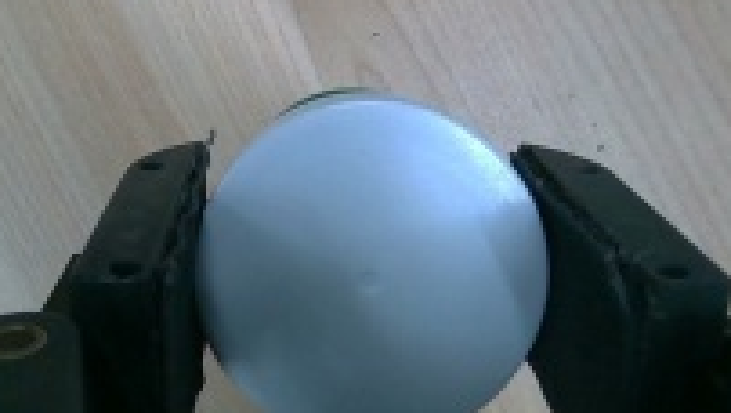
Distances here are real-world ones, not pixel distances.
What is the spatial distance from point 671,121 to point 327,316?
0.14 m

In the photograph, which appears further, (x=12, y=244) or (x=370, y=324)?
(x=12, y=244)

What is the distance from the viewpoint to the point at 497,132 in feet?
0.64

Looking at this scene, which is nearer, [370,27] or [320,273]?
[320,273]

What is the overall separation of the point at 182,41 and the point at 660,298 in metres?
0.14

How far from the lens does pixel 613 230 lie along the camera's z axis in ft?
0.27

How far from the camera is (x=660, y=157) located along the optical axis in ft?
0.65

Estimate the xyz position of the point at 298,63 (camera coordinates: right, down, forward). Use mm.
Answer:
(-16, -35, 190)

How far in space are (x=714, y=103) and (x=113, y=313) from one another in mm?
170

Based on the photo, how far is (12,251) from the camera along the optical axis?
0.622ft

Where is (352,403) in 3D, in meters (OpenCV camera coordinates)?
(-0.002, 0.021, 0.085)

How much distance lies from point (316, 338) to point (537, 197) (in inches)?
1.20

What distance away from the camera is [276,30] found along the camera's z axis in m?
0.19

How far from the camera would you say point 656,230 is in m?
0.08

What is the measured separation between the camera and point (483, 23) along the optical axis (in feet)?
0.63

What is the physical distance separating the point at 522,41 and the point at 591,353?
125mm

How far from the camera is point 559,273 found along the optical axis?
0.289 feet

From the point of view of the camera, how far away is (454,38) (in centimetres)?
19.2

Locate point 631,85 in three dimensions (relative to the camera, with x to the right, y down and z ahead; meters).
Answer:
(0.064, -0.030, 0.196)

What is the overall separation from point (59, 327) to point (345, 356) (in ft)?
0.10

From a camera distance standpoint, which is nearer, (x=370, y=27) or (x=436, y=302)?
(x=436, y=302)
